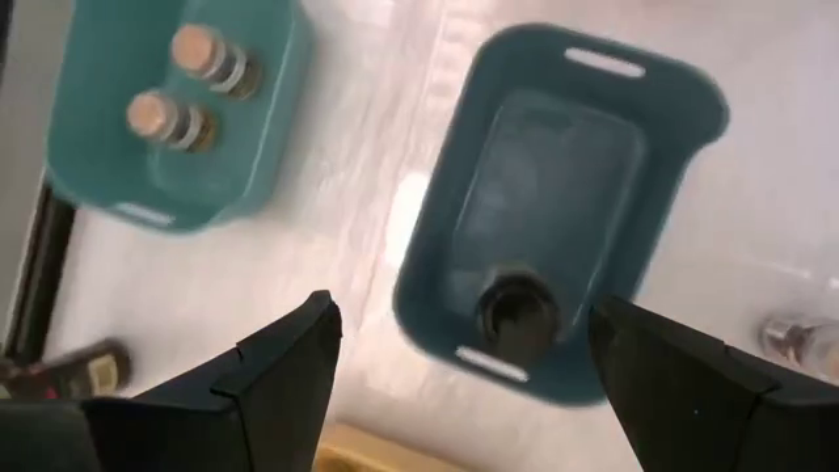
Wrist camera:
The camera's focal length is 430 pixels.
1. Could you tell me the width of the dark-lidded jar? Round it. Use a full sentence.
Measured across, the dark-lidded jar comes to 4 cm.
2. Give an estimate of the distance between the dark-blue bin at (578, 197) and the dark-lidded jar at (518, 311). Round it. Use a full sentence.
Measured point to point, the dark-blue bin and the dark-lidded jar are 13 cm apart.
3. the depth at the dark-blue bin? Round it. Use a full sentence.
Measured from the camera, the dark-blue bin is 31 cm away.
